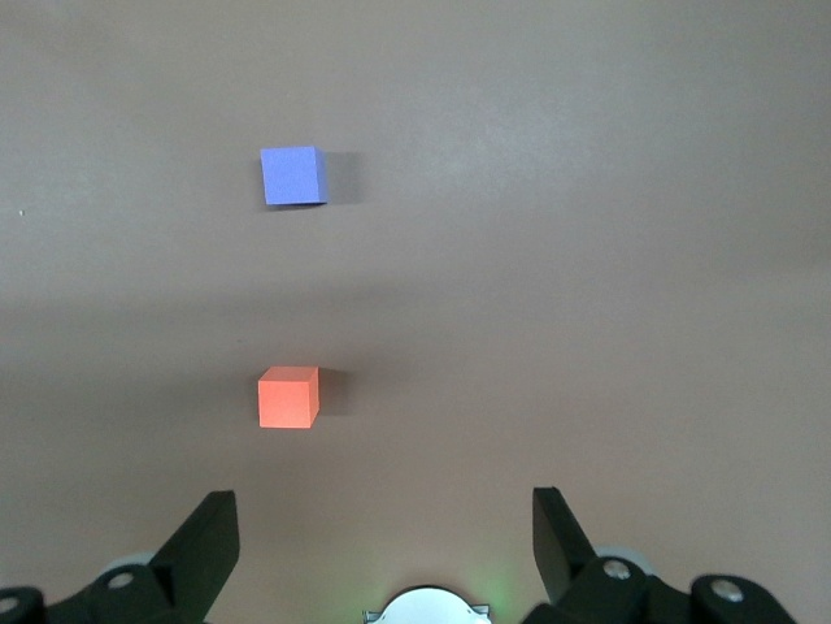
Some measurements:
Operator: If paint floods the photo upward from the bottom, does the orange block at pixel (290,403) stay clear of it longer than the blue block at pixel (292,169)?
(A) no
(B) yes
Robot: (A) no
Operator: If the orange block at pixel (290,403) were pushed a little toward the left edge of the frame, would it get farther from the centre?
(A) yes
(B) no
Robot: (A) yes
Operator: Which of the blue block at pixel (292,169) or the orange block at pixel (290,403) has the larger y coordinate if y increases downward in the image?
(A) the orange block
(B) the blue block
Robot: (A) the orange block
